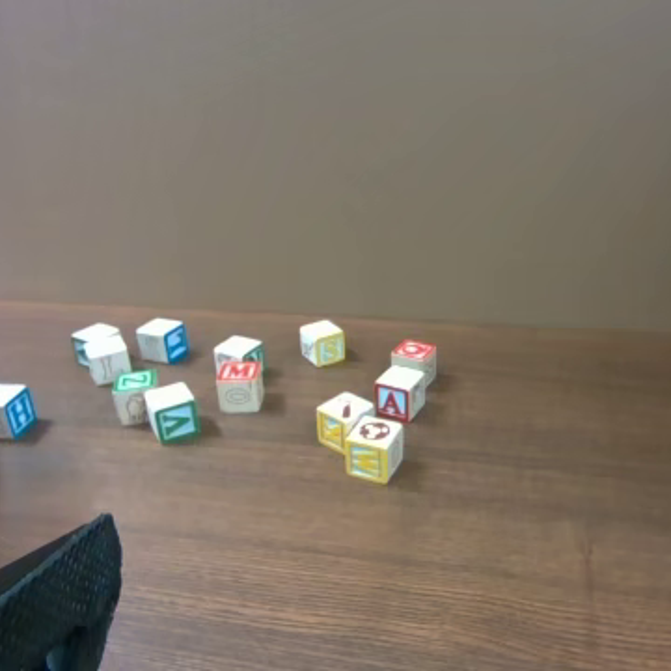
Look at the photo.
Question: In a left-right flipped copy of this picture, which side would the baseball-marked cube at (x=345, y=409) be on relative to the football-marked cube at (x=0, y=407), right or left?
Answer: Left

Question: Looking through the camera, which side of the baseball-marked cube at (x=345, y=409) does the football-marked cube at (x=0, y=407) sit on, left or right?
Answer: Left

